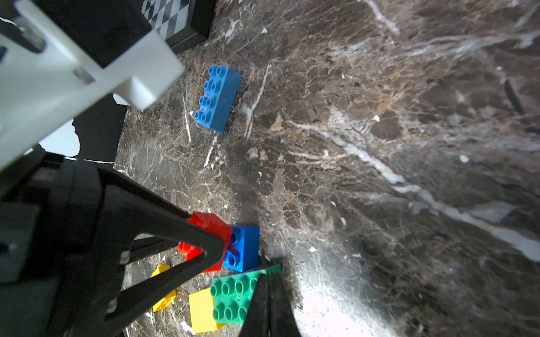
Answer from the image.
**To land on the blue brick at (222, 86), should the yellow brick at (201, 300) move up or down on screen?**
up

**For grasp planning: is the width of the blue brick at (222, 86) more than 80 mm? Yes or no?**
No.

